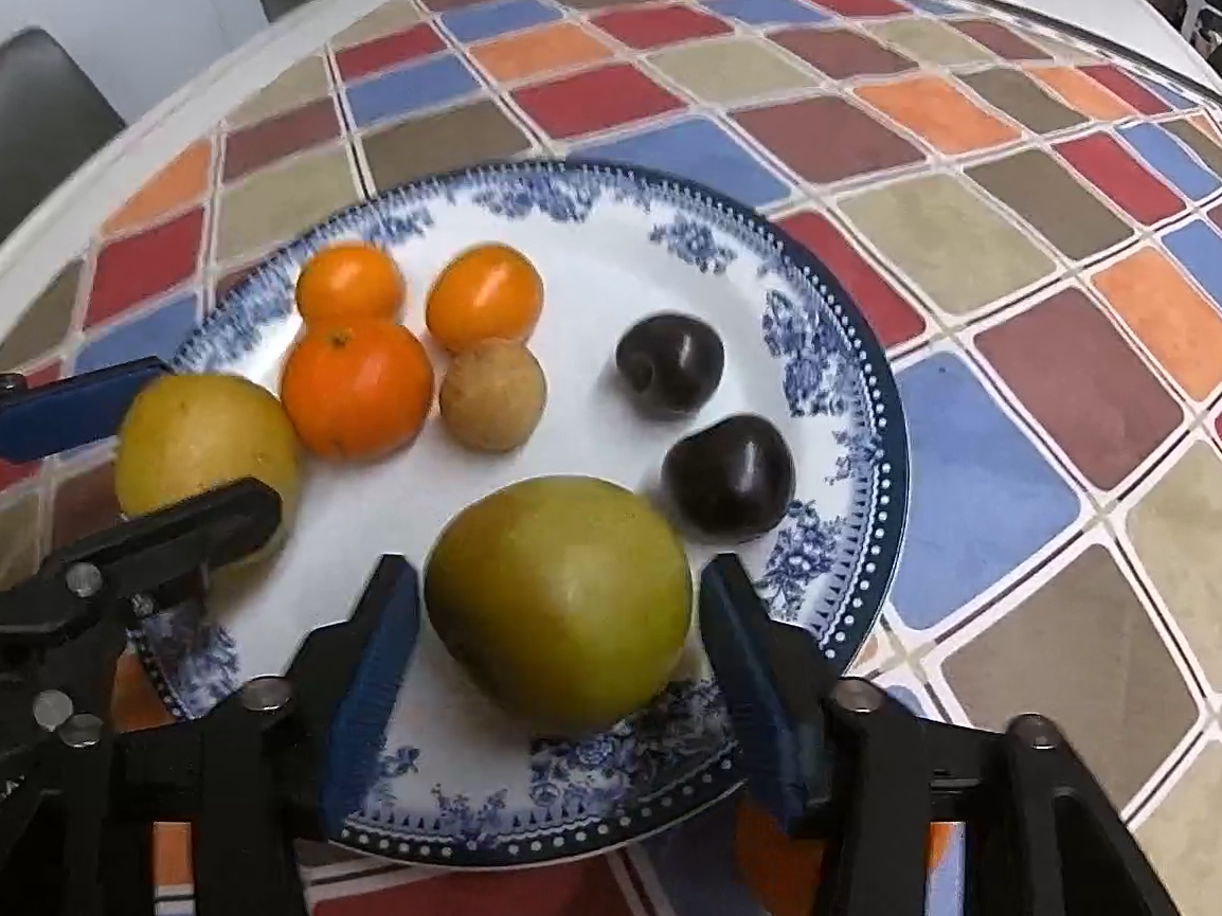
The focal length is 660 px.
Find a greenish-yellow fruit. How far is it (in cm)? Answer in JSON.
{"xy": [557, 584], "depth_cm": 10.0}
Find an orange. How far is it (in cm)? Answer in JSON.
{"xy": [357, 383], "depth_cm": 14.8}
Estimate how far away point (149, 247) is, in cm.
26.6
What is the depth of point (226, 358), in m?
0.20
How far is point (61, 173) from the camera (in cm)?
57.2
